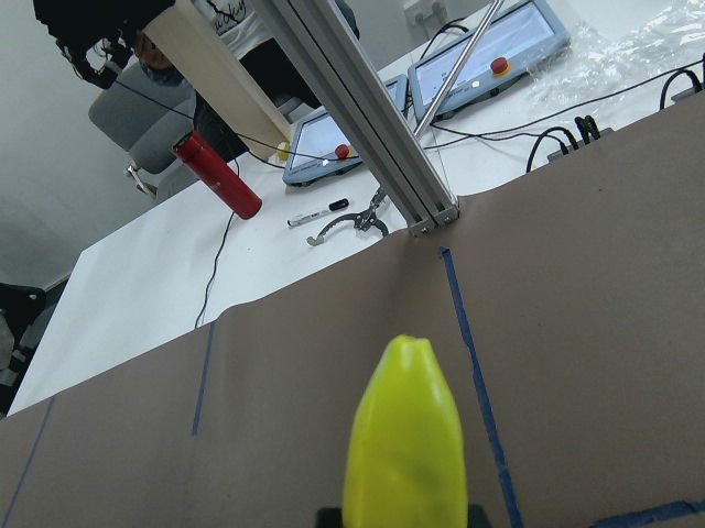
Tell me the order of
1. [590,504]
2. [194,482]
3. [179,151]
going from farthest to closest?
[179,151], [194,482], [590,504]

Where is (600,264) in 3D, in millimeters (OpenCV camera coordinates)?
(248, 2, 511)

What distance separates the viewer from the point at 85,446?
81.5 cm

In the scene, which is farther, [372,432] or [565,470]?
[565,470]

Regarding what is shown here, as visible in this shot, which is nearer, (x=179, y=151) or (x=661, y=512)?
(x=661, y=512)

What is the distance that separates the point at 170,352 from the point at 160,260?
0.508 meters

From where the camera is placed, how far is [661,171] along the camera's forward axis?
53.7 cm

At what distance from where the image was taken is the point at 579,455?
42.0cm

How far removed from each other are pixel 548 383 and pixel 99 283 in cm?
128.8

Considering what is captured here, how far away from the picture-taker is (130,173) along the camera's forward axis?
8.104 ft

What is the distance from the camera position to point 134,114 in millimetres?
2358

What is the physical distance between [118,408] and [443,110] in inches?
30.46

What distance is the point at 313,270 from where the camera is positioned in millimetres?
923

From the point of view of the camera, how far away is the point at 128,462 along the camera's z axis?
0.732 metres

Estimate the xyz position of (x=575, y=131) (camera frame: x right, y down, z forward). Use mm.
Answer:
(334, -198, 767)

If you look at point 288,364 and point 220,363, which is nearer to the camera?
point 288,364

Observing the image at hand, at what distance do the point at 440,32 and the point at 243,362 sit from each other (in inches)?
35.06

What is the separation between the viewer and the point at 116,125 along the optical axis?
2381 millimetres

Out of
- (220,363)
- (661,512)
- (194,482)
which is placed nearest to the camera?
(661,512)

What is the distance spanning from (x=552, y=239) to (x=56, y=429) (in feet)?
2.861

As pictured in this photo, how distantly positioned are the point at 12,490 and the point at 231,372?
480mm

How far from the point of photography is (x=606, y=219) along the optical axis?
1.766 feet

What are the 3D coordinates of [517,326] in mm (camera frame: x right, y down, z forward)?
(167, 66, 522)
